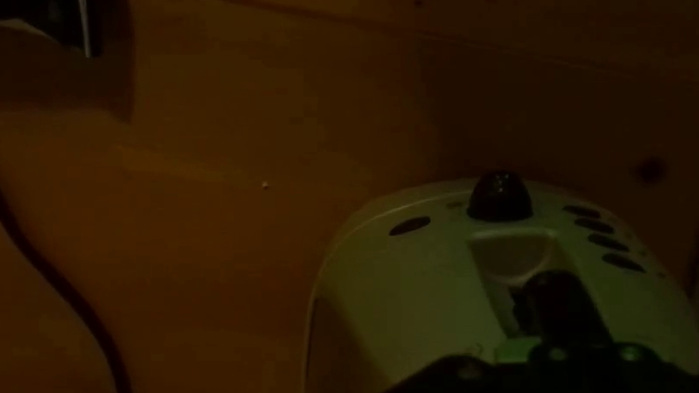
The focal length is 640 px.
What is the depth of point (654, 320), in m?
0.196
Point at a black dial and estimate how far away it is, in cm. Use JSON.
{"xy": [500, 197], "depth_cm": 25.2}
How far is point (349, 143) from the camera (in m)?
0.303
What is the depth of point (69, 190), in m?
0.294
